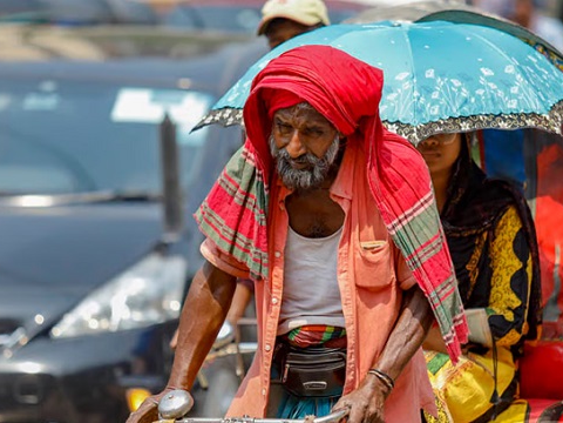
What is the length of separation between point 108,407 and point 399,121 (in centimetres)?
359

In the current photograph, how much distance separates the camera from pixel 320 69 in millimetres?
7679

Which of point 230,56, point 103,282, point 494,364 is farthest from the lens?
point 230,56

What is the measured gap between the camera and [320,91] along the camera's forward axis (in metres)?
7.64

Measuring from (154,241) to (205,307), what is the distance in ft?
18.8

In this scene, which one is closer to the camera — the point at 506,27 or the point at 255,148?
the point at 255,148

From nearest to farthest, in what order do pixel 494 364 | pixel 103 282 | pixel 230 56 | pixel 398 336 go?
pixel 398 336 → pixel 494 364 → pixel 103 282 → pixel 230 56

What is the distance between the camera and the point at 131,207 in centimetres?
1469

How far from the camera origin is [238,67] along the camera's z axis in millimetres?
15563

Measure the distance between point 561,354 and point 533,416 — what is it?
838mm

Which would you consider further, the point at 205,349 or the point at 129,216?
the point at 129,216

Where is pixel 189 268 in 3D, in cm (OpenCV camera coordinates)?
(-40, 25, 1378)

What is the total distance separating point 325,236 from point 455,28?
2.43 meters

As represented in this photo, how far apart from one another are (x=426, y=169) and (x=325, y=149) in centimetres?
33

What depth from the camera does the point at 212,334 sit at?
8407mm

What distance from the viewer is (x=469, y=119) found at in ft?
32.1

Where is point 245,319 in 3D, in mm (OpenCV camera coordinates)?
(-135, 406, 11899)

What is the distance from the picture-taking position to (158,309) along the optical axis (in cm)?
1360

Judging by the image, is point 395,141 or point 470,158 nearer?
point 395,141

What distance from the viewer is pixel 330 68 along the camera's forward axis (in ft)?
25.3

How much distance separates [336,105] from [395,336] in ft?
2.10

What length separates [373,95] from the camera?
25.6ft

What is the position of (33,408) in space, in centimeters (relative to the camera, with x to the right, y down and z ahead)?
(-102, 81, 1290)
